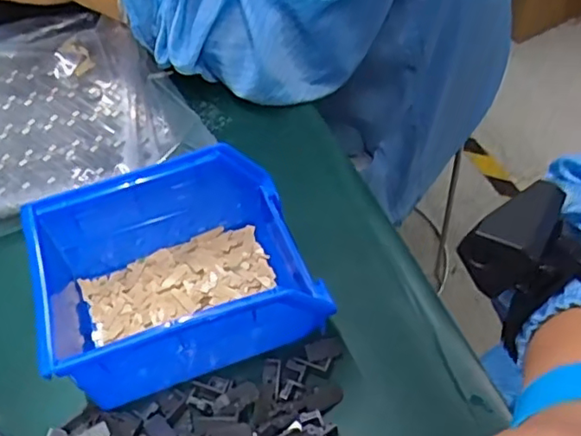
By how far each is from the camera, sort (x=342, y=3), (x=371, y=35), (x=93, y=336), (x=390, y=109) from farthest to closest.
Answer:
(x=390, y=109)
(x=371, y=35)
(x=342, y=3)
(x=93, y=336)

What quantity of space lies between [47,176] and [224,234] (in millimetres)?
133

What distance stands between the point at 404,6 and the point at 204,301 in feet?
1.261

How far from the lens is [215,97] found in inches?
18.86

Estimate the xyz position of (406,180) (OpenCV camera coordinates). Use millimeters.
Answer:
(151, -49, 793)

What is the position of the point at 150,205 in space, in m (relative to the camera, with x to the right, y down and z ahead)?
(-0.082, -0.007, 0.352)

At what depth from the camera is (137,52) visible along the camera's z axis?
49.8 centimetres

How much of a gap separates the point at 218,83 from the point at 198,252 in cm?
16.8

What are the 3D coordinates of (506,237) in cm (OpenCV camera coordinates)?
(9.7, 0.9, 27.6)

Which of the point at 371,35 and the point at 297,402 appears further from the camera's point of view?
the point at 371,35

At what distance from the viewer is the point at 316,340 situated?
1.084 feet

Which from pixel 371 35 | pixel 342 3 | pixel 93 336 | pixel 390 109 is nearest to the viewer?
pixel 93 336

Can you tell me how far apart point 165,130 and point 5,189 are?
118 millimetres

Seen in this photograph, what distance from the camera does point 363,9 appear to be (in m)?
0.423

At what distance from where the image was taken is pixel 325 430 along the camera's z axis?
0.300 m

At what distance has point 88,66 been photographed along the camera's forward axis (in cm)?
47.8

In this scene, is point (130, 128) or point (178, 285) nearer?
point (178, 285)

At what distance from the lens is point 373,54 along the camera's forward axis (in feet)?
1.975

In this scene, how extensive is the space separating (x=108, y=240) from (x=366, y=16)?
0.238 m

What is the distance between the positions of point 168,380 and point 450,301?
1.042 meters

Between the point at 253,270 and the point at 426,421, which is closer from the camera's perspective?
the point at 426,421

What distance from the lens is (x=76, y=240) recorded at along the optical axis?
34.6 centimetres

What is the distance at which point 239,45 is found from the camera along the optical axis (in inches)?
17.43
